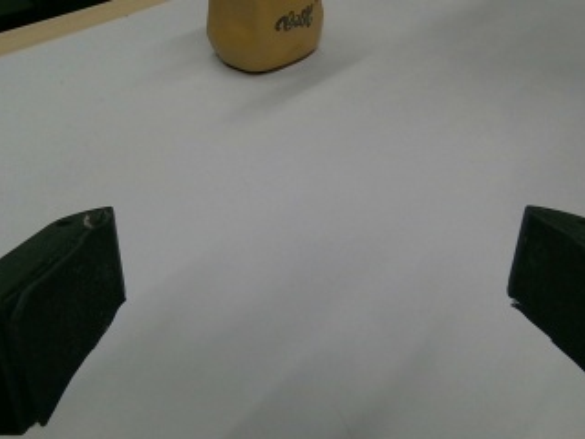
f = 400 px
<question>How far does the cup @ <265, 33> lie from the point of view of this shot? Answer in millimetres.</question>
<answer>257 millimetres.</answer>
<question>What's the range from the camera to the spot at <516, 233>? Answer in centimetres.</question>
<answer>18.6 centimetres.</answer>
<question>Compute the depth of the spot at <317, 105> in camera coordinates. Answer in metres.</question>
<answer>0.255 metres.</answer>
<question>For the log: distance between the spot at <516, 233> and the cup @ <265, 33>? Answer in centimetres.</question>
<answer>19.0 centimetres.</answer>
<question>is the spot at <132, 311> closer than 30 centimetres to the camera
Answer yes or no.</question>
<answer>Yes.</answer>
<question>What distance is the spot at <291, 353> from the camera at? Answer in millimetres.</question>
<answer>146 millimetres.</answer>
